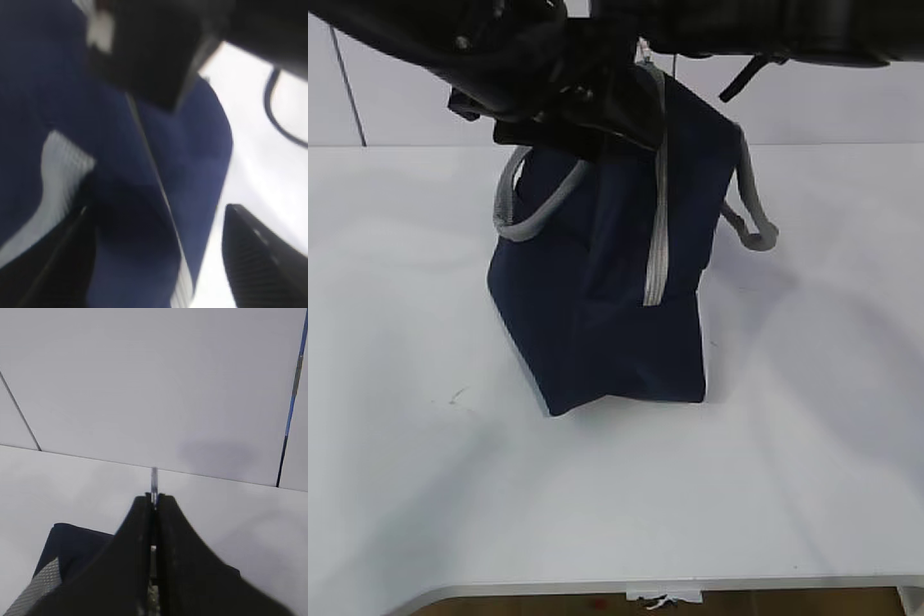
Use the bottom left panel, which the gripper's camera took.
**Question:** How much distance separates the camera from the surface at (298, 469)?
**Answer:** 39.1 cm

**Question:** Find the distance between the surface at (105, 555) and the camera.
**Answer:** 7.9 cm

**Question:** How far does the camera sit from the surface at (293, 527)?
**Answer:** 38.2 cm

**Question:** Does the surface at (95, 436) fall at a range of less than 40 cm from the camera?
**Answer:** no

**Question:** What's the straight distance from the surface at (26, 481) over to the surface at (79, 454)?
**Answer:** 9.3 cm

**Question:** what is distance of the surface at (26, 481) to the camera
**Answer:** 50.9 cm

